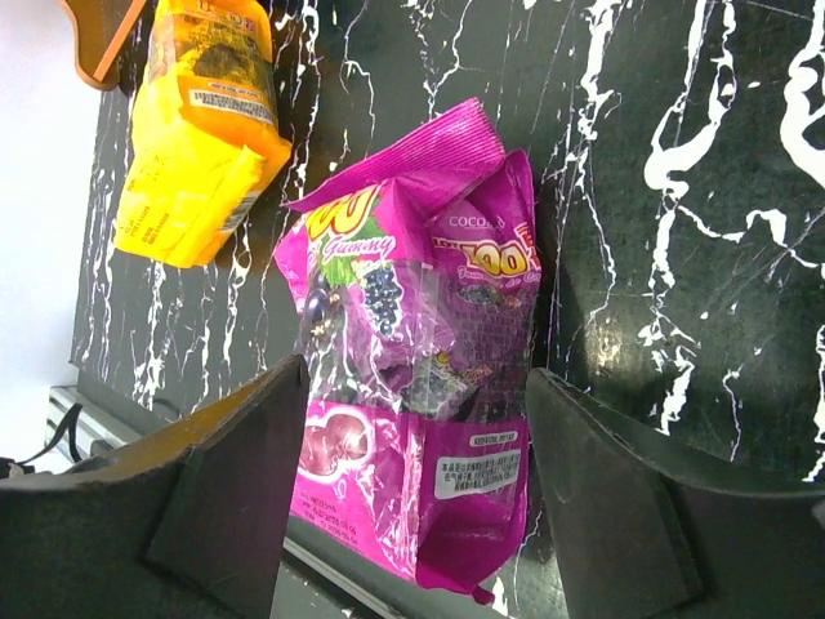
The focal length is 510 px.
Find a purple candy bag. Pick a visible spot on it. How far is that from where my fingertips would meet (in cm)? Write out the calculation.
Where the fingertips would meet: pixel (411, 381), depth ≈ 14.9 cm
Purple candy bag: pixel (407, 263), depth ≈ 16.4 cm
Ahead = object depth - fingertip depth = 16.4 - 14.9 = 1.5 cm
Right of the fingertips ≈ -0.1 cm
Down from the fingertips ≈ -3.6 cm
Total distance = √(ahead² + right² + down²) = √(1.5² + (-0.1)² + (-3.6)²) = 3.9 cm
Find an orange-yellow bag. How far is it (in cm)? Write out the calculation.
Position in the image: (210, 148)
Opposite edges: (133, 120), (288, 144)
Size in pixels = √((288 - 133)² + (144 - 120)²) = 157 px
Actual size ≈ 9.1 cm
Depth = focal length · actual size / size in pixels = 510 · 9.1 / 157 = 29.6 cm
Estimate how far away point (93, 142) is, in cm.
61.5
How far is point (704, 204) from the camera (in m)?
0.165
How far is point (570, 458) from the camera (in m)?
0.105
